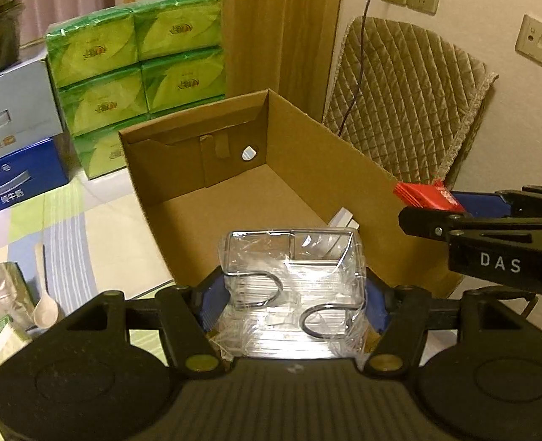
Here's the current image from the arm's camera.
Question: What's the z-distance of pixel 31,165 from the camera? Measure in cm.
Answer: 38.3 centimetres

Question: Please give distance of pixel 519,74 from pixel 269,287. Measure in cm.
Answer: 67.4 centimetres

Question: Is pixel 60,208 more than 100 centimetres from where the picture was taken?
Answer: no

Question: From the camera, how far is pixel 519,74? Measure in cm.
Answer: 44.3 centimetres

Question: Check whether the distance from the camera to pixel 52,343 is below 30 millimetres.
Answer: no

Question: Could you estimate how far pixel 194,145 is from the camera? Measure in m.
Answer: 0.389 metres

